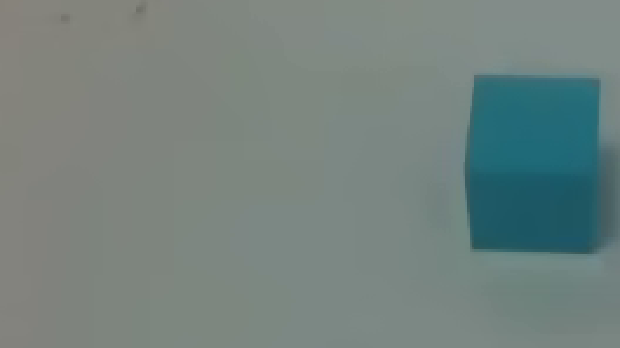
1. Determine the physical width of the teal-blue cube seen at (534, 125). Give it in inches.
About 1.6 inches.
